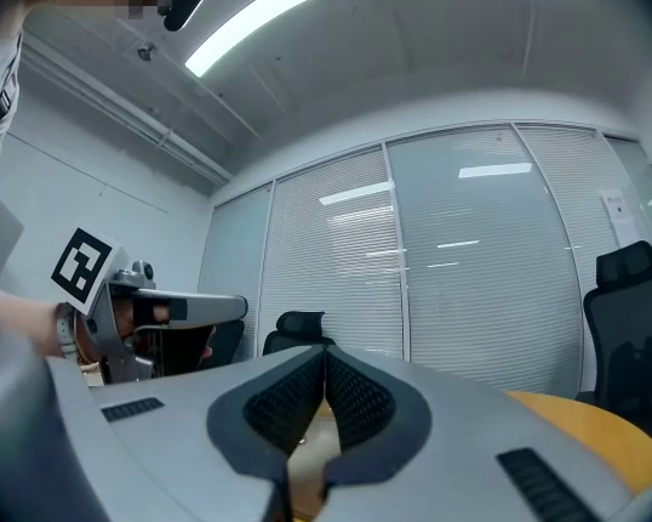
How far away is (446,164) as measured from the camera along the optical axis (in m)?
1.02

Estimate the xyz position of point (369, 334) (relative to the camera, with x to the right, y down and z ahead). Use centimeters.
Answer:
(24.8, 42.6, 100.4)

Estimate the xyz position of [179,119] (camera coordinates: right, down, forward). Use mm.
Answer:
(-1934, -1851, 1659)

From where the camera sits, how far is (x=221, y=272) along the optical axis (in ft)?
5.76

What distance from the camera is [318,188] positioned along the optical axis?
146.0 centimetres

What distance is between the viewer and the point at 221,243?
1888 mm

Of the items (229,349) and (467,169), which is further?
(229,349)

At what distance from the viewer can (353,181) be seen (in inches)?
52.24

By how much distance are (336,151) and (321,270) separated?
3.480 feet

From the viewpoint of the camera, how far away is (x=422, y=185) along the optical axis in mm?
1075

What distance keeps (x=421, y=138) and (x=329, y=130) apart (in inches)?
35.82

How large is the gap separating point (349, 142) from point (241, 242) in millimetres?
1374

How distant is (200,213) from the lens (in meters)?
2.14

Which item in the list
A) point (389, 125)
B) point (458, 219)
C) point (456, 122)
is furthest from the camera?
point (389, 125)

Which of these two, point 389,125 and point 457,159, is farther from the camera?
point 389,125

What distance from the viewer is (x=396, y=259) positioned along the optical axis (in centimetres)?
104.5

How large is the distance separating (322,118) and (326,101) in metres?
0.36

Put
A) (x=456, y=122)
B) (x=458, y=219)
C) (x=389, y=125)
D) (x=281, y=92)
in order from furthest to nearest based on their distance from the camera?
(x=281, y=92), (x=389, y=125), (x=456, y=122), (x=458, y=219)

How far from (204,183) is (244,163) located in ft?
2.34

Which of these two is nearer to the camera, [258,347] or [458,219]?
[458,219]

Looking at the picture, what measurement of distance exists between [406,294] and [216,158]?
294.8cm

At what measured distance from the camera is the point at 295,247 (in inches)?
55.28

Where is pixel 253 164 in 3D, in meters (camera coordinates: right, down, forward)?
(-0.889, -1.182, 2.011)
